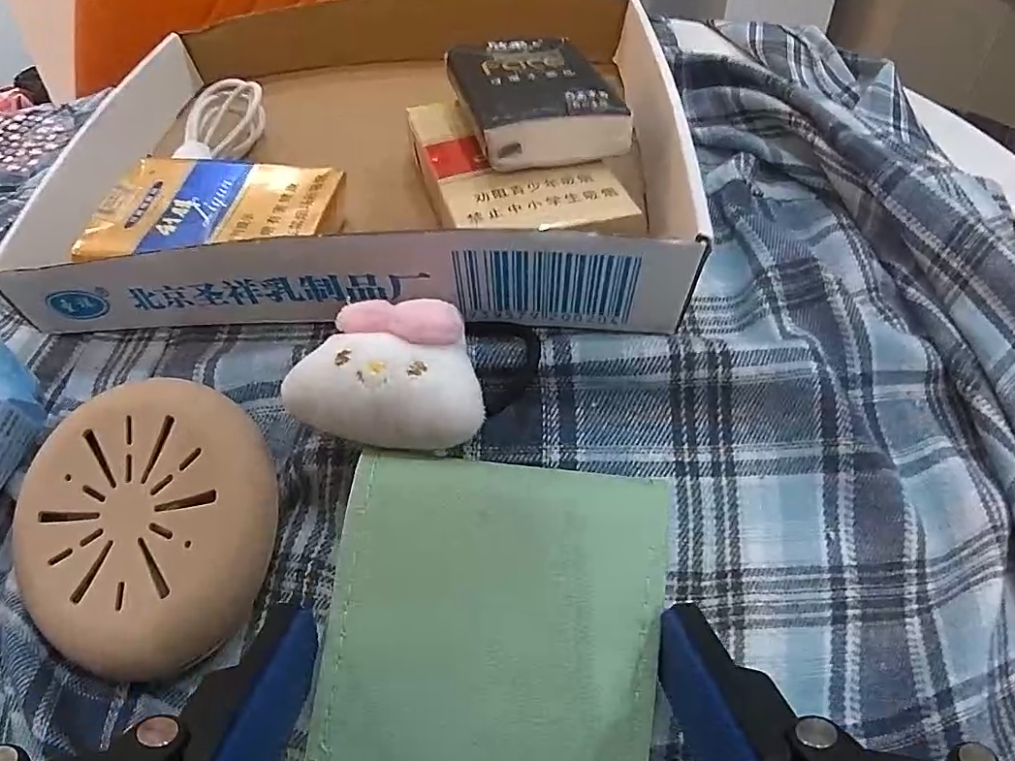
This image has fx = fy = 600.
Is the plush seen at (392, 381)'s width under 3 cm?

No.

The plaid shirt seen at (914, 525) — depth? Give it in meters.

The depth is 0.13 m.

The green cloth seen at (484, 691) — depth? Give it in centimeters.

11 cm or so.

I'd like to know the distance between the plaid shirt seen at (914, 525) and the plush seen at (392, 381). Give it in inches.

I'd say 6 in.

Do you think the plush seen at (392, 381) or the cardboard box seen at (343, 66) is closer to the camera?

It's the plush.

